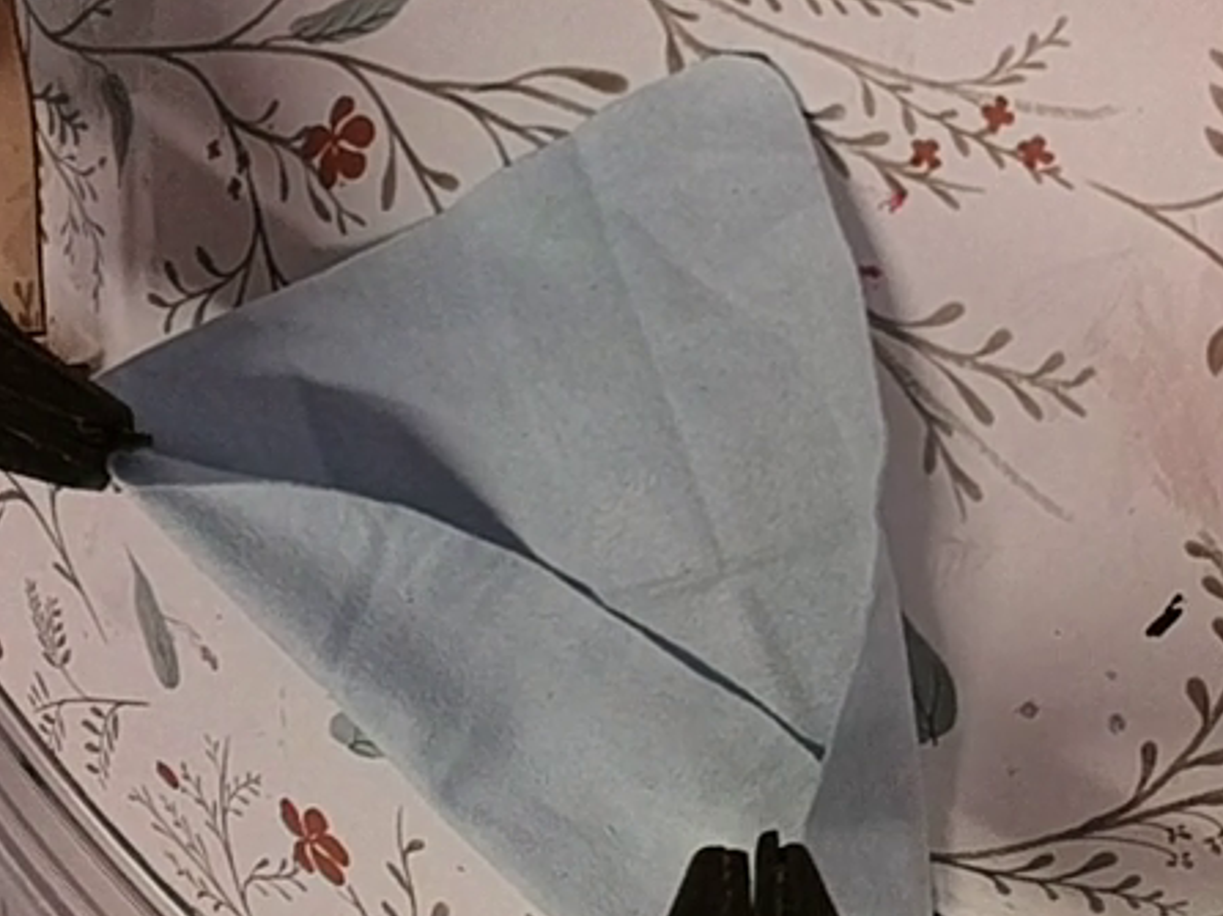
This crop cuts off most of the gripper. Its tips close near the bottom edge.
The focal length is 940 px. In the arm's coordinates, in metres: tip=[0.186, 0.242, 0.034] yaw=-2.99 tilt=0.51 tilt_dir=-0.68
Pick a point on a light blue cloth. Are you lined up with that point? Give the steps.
Light blue cloth: pixel (533, 470)
Going straight down, the gripper lands at: (818, 778)
Gap right in the image ≈ -0.040 m
Gap up in the image ≈ 0.041 m
Image right, in the arm's axes = (cos(yaw), sin(yaw)) = (cos(-2.99), sin(-2.99)) = (-0.989, -0.151)
Image up, in the arm's axes = (-sin(yaw), cos(yaw)) = (0.151, -0.989)
Move = gap right × image right + gap up × image up = -0.040 × (-0.989, -0.151) + 0.041 × (0.151, -0.989) = (0.046, -0.035) m
Target = tip + move = (0.186, 0.242) + (0.046, -0.035) = (0.232, 0.207) m
Length of the move = √(0.046² + (-0.035)²) = 0.058 m
Lined up (within 0.02 m)? 0.058 ≥ 0.02, so no
